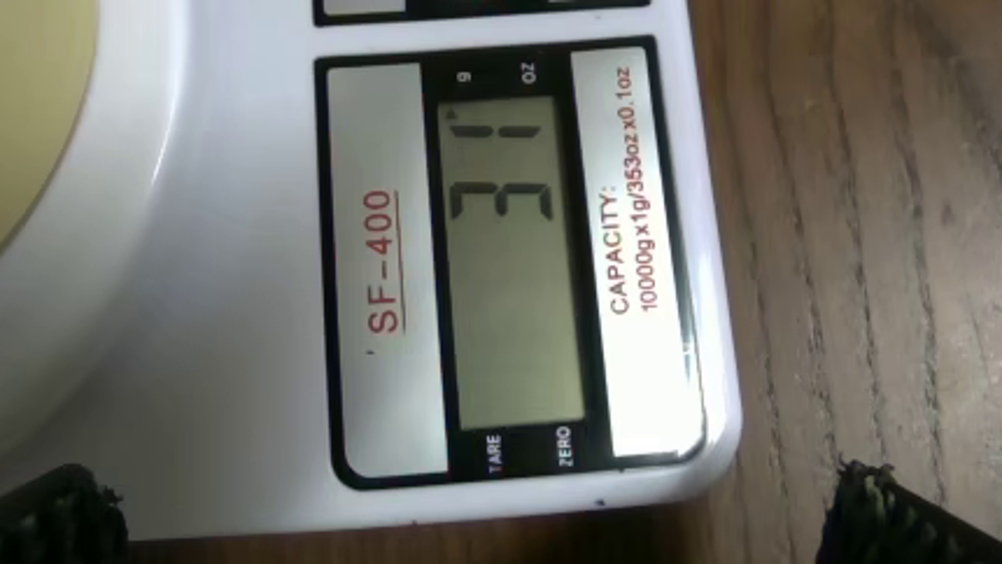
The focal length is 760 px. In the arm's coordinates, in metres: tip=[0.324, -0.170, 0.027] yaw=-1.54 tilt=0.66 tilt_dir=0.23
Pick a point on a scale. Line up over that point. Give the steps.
Scale: pixel (357, 271)
Spot straight below the gripper: (486, 503)
Error right in the image ≈ -0.020 m
Error up in the image ≈ 0.034 m
Image right, in the arm's axes = (cos(yaw), sin(yaw)) = (cos(-1.54), sin(-1.54)) = (0.031, -1.000)
Image up, in the arm's axes = (-sin(yaw), cos(yaw)) = (1.000, 0.031)
Move = error right × image right + error up × image up = -0.020 × (0.031, -1.000) + 0.034 × (1.000, 0.031) = (0.033, 0.021) m
Target = tip + move = (0.324, -0.170) + (0.033, 0.021) = (0.357, -0.149) m
Distance to move = √(0.033² + 0.021²) = 0.039 m
Lined up before moving (within 0.02 m)? 0.039 ≥ 0.02, so no
